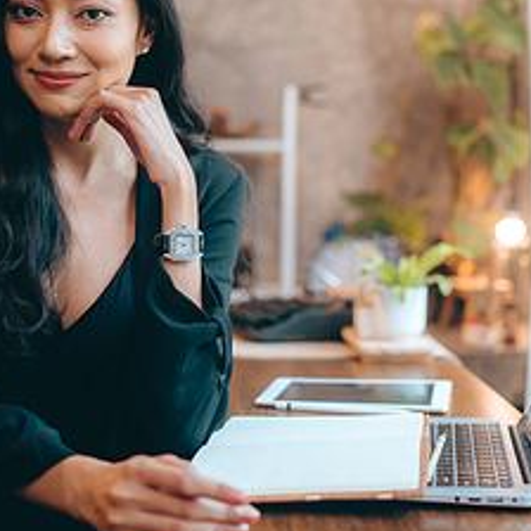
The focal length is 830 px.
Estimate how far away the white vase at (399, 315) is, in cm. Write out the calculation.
Opposite edges: (407, 287), (406, 338)
Actual size: about 10.3 cm
Apparent size = sqrt((407 - 406)^2 + (338 - 287)^2) = 51 px
Distance = focal length * actual size / apparent size = 830 * 10.3 / 51 = 167.6 cm
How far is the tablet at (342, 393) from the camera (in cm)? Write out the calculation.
Opposite edges: (260, 394), (451, 397)
Actual size: about 30.1 cm
Apparent size = sqrt((451 - 260)^2 + (397 - 394)^2) = 191 px
Distance = focal length * actual size / apparent size = 830 * 30.1 / 191 = 130.8 cm
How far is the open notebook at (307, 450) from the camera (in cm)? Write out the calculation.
Opposite edges: (191, 460), (421, 454)
Actual size: about 26.5 cm
Apparent size = sqrt((421 - 191)^2 + (460 - 454)^2) = 230 px
Distance = focal length * actual size / apparent size = 830 * 26.5 / 230 = 95.6 cm
